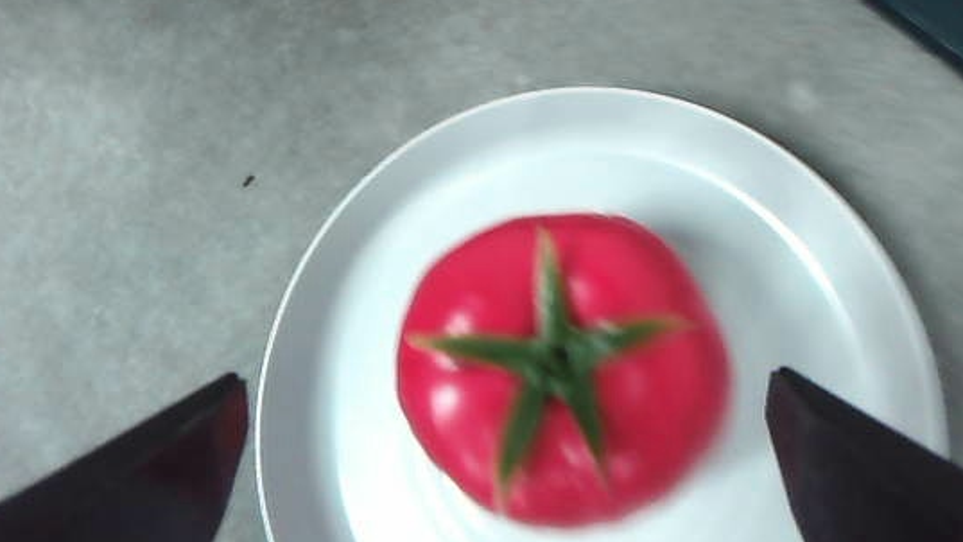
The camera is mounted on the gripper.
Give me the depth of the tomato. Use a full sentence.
Measured from the camera, the tomato is 0.170 m away.

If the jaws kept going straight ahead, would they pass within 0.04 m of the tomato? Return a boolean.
true

